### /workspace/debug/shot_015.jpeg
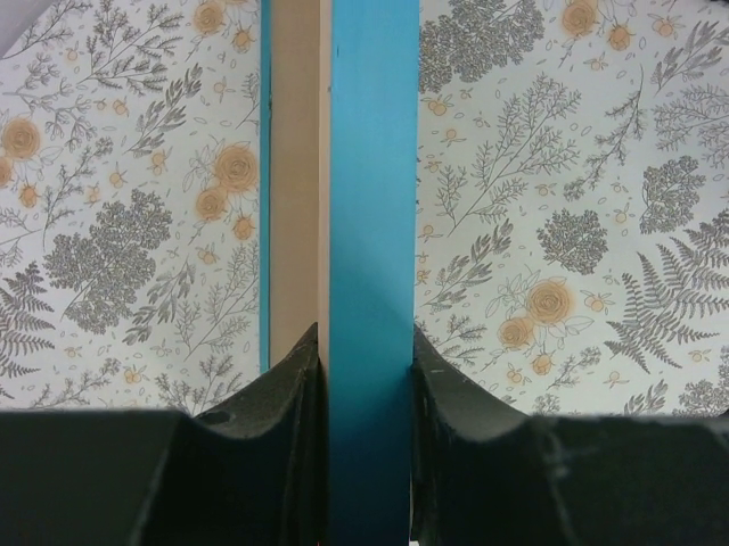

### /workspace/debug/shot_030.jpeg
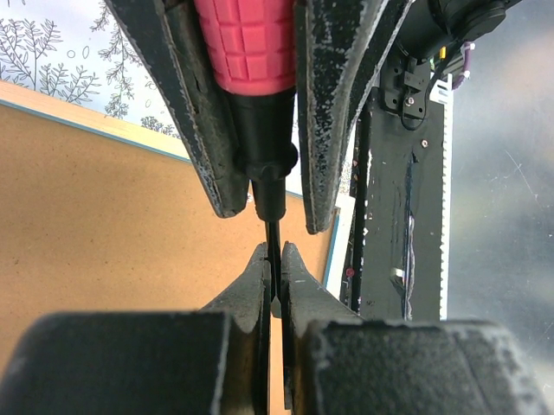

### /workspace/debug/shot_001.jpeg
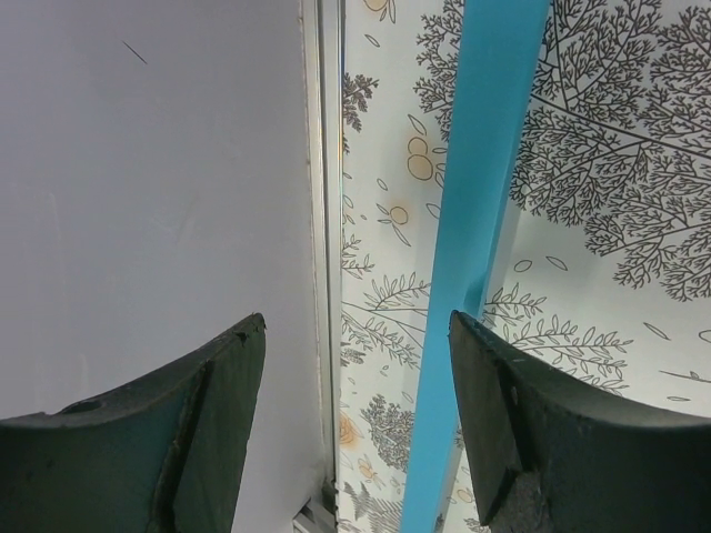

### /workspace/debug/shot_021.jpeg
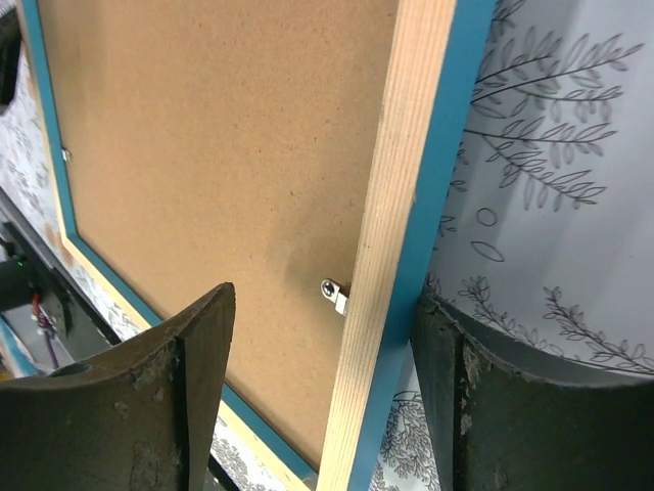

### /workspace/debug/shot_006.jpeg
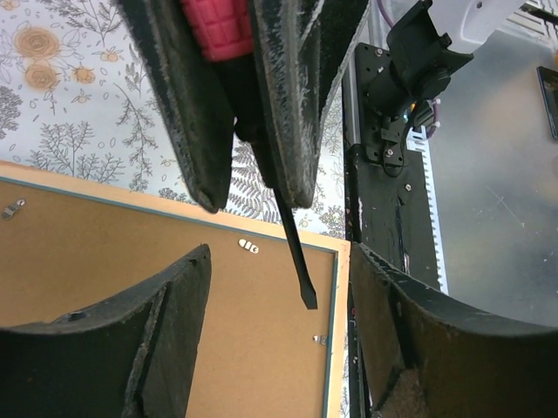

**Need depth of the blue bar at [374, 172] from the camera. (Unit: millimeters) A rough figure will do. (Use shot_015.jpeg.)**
Maybe 88 mm.

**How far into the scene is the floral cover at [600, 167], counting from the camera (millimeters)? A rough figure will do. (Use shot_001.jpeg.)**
That's 127 mm.

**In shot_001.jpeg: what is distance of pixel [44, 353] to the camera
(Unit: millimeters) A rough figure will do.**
The depth is 177 mm.

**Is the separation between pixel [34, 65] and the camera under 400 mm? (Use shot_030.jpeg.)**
Yes

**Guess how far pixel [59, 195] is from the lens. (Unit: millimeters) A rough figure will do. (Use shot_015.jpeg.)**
Depth: 434 mm.

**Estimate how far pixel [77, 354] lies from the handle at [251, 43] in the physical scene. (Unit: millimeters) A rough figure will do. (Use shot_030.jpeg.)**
I get 54 mm.

